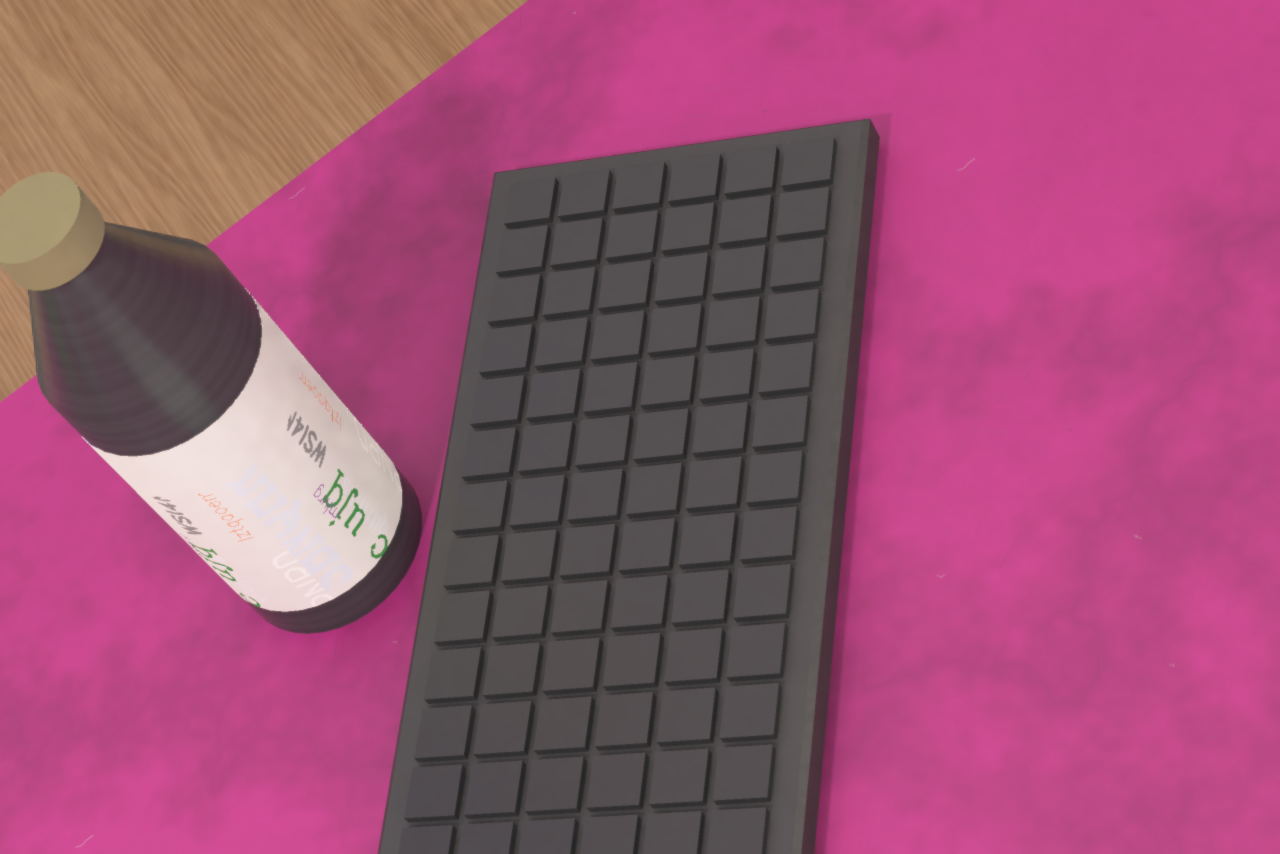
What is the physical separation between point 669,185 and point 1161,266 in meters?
0.16

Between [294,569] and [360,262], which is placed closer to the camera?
[294,569]

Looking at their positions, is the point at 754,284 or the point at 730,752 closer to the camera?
the point at 730,752

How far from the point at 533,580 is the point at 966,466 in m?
0.13

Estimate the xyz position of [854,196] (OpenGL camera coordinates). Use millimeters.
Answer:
(66, 71, -933)

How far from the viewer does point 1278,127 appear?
2.966 feet

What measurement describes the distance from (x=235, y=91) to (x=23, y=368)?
28.4 cm

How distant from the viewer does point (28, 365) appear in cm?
236.9

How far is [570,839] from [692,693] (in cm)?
5.3

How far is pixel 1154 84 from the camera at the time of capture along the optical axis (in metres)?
0.93

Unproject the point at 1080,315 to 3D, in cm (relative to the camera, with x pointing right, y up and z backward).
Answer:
(13.0, 3.3, -89.5)

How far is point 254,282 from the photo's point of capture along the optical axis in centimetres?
102.9

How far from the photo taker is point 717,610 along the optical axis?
2.845 ft

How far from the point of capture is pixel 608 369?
3.047ft

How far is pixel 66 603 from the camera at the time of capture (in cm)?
98.4

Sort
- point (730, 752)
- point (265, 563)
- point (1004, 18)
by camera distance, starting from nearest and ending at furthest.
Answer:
point (730, 752)
point (265, 563)
point (1004, 18)

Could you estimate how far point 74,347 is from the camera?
83.1cm

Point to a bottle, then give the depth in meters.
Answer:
[208,410], 0.848 meters
